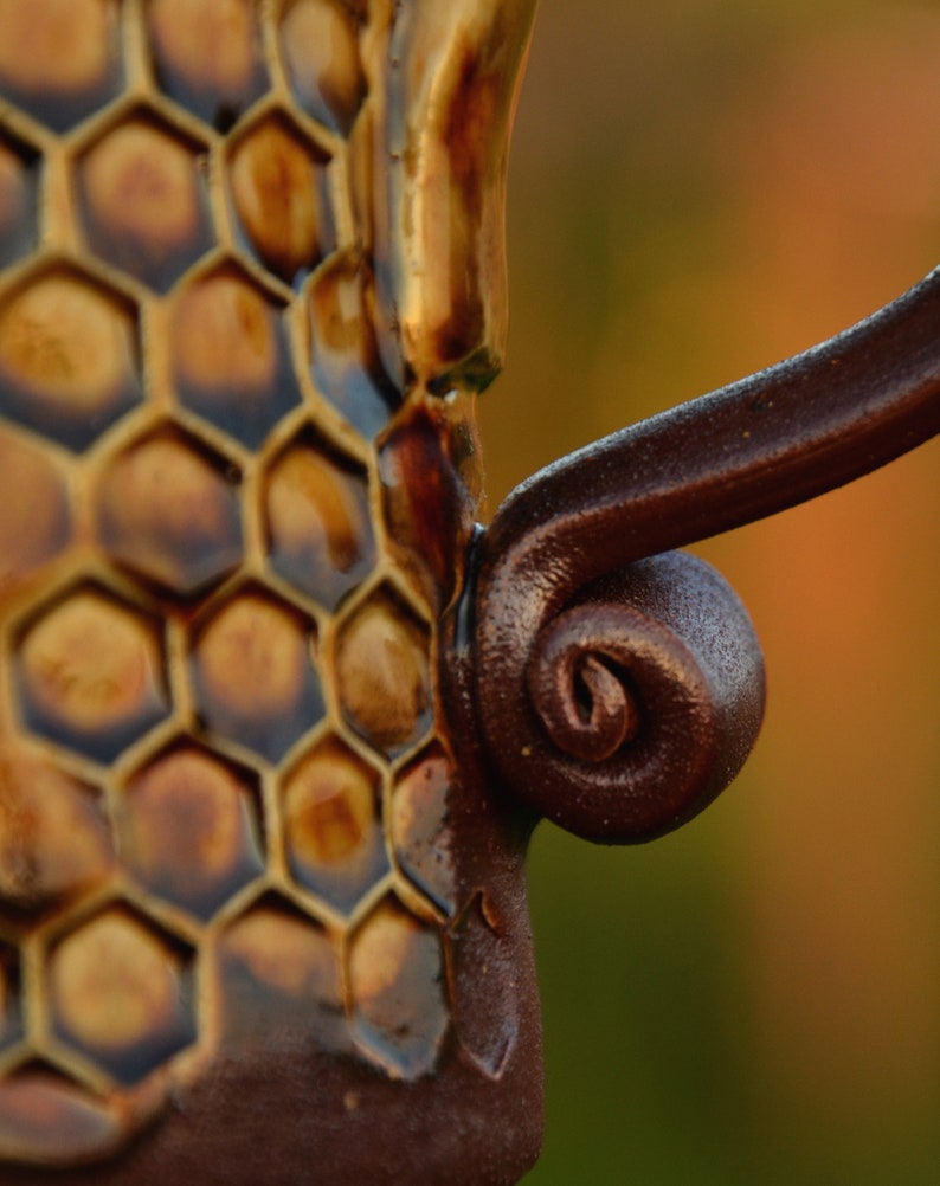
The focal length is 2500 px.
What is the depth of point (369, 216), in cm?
16.9
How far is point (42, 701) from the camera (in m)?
0.154
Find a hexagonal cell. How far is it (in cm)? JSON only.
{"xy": [399, 992], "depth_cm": 16.6}
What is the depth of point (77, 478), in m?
0.155
